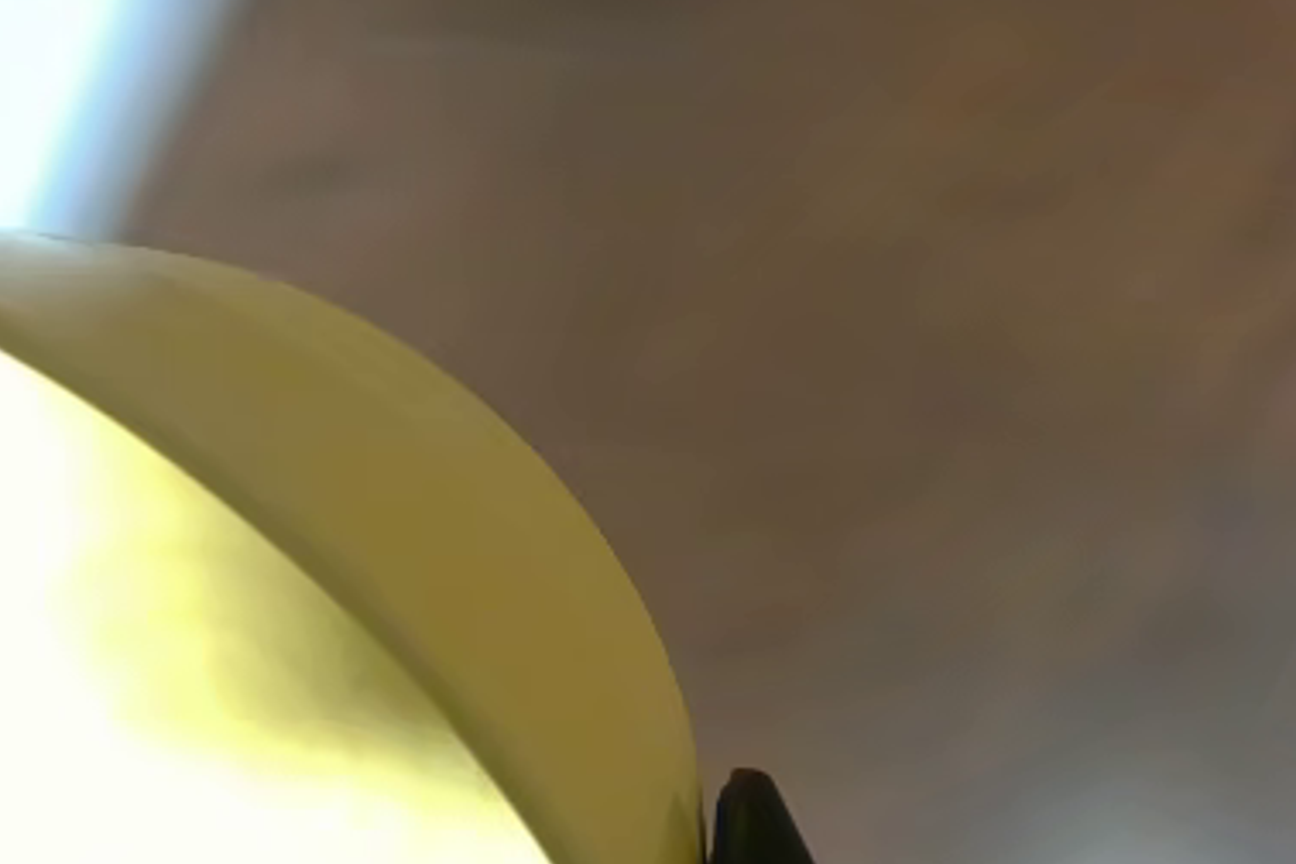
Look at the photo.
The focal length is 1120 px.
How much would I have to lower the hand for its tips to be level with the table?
The fingertips are 22.5 cm off the table.
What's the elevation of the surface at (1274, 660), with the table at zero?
Relative to the table, the height of the surface at (1274, 660) is 0.0 cm.
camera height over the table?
The camera is 30.7 cm above the table.
